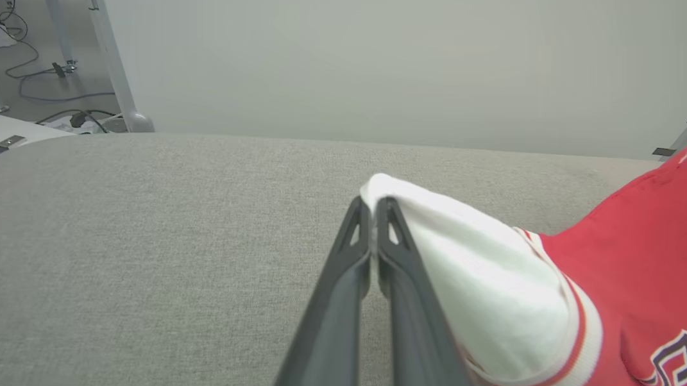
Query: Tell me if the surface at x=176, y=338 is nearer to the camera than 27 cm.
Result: Yes.
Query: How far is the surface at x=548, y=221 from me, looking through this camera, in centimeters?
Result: ~31 cm.
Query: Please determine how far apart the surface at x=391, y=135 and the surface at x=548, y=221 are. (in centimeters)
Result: ~38 cm.
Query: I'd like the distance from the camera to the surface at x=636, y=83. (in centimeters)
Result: ~57 cm.
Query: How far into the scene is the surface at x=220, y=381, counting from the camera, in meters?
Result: ~0.18 m.
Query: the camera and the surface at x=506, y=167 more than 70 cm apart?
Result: No.
